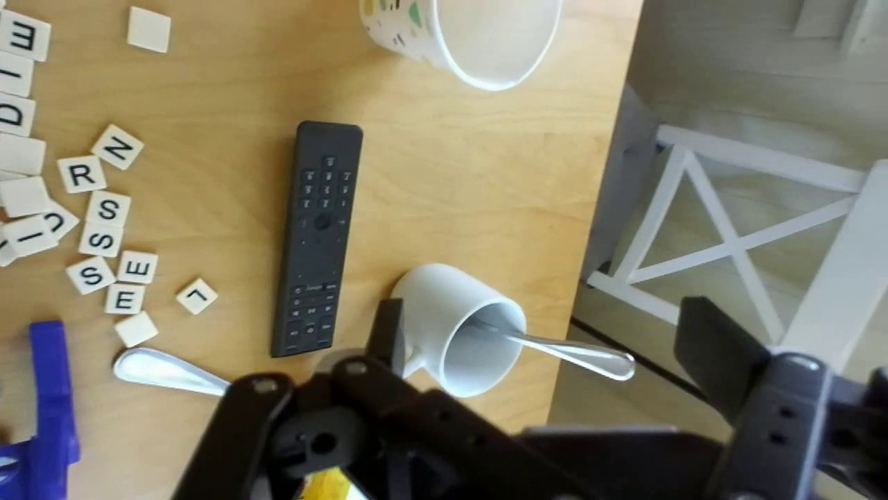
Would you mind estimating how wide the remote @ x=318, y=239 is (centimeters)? I'd estimate 4.5cm.
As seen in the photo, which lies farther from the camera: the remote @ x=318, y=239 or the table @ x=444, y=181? The table.
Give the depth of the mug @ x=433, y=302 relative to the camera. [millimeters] Roughly 395mm.
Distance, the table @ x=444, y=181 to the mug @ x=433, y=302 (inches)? Approximately 4.2in.
